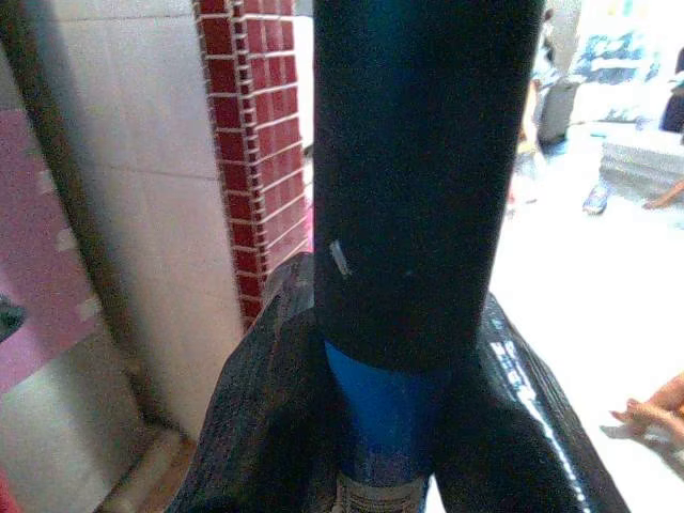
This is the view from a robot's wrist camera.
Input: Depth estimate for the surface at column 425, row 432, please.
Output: approx. 64 millimetres
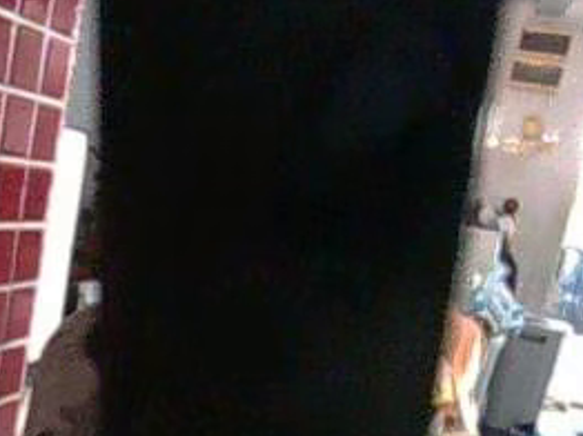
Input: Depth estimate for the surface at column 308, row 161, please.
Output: approx. 53 millimetres
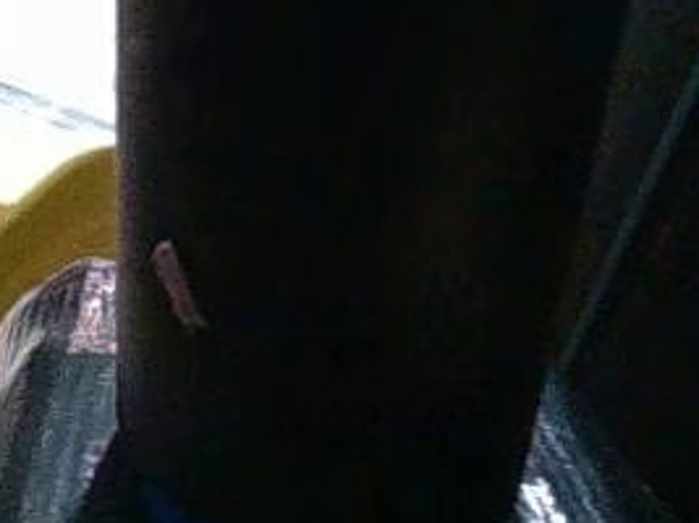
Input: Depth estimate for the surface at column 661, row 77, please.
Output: approx. 705 millimetres
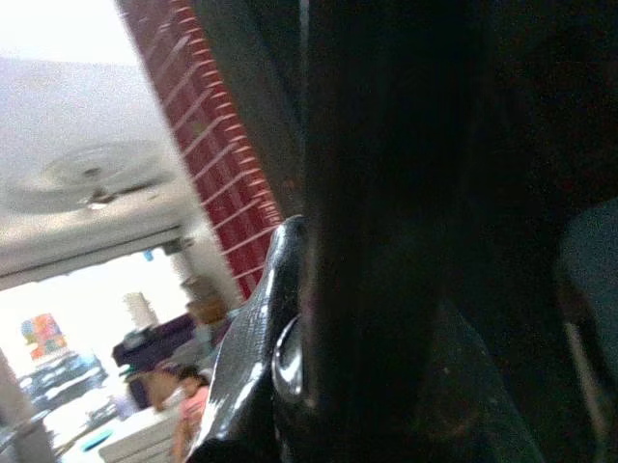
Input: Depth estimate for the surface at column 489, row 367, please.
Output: approx. 67 millimetres
